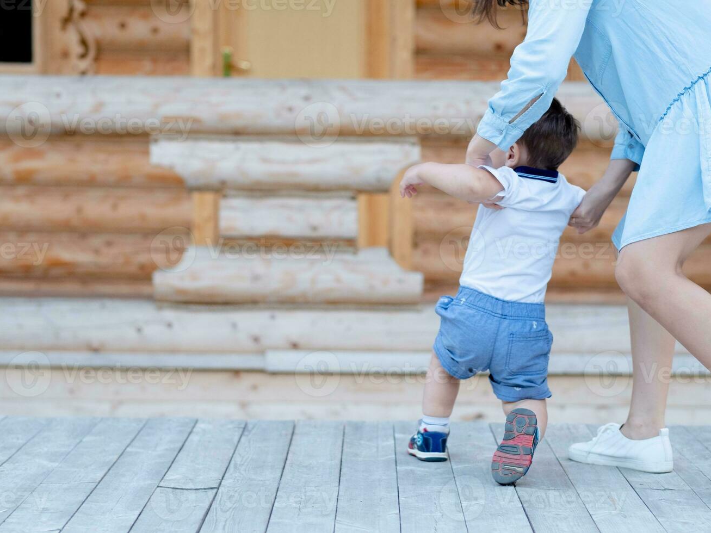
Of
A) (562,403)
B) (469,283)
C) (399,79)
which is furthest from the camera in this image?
(399,79)

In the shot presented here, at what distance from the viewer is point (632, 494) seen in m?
4.29

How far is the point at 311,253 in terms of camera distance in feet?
25.1

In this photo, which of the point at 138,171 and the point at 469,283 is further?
the point at 138,171

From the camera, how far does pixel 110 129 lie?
764 centimetres

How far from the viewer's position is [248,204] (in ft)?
25.1

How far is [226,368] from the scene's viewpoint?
7.52 meters

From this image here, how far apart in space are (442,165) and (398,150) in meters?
3.14

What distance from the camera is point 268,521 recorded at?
12.6 feet

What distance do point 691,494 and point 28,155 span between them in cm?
602

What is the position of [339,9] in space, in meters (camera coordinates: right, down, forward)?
(-0.10, -1.65, 10.80)

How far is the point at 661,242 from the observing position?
4164 millimetres

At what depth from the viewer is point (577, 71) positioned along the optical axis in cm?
1056

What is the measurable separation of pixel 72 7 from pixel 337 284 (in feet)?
12.6

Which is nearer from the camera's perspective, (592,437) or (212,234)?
(592,437)

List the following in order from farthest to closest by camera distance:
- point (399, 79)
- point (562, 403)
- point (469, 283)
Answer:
point (399, 79) > point (562, 403) > point (469, 283)

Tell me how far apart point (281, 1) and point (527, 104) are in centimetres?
705

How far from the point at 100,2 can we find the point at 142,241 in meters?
1.54

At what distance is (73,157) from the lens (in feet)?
33.9

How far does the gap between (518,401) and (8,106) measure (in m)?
3.80

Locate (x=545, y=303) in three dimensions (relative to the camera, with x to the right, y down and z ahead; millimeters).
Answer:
(961, 188, 8485)

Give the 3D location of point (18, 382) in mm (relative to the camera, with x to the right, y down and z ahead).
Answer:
(-1538, 527, 7664)

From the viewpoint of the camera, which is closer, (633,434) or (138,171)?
(633,434)
